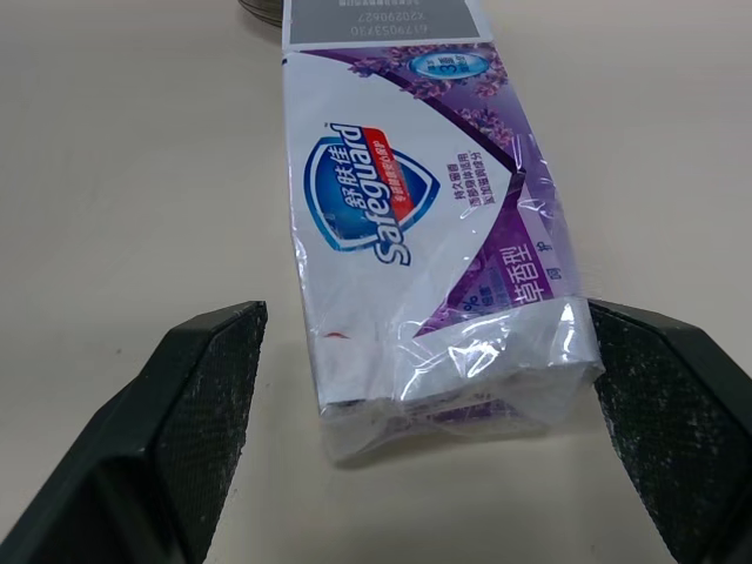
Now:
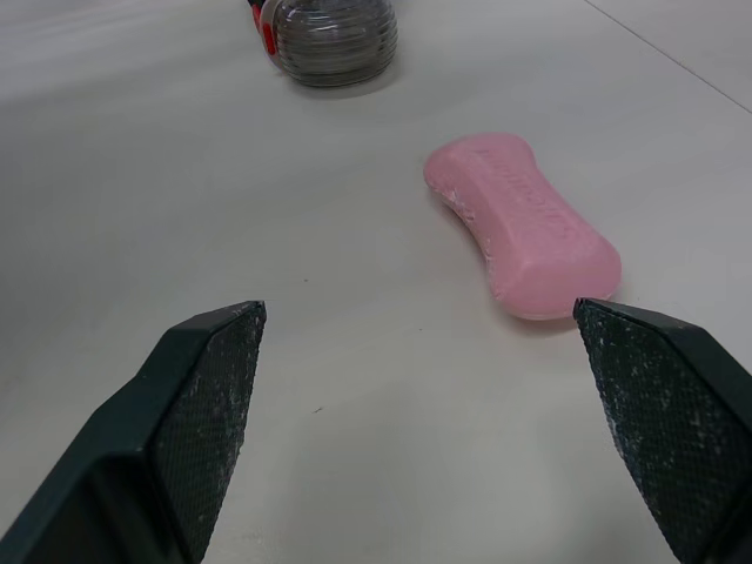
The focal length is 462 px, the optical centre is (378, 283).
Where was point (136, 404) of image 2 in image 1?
on the gripper
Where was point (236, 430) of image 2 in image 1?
on the gripper
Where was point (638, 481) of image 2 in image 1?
on the gripper
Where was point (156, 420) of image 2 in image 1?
on the gripper
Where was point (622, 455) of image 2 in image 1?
on the gripper
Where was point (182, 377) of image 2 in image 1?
on the gripper
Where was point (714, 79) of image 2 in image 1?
out of view
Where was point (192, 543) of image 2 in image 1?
on the gripper
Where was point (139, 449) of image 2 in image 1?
on the gripper
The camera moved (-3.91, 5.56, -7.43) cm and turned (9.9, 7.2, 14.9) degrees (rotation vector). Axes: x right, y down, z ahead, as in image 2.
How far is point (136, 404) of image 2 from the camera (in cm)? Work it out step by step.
Match in image 1: it moves with the camera, so can't triangulate
Estimated depth ≈ 6.0 cm
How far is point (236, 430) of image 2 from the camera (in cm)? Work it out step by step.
Match in image 1: it moves with the camera, so can't triangulate
Estimated depth ≈ 8.4 cm
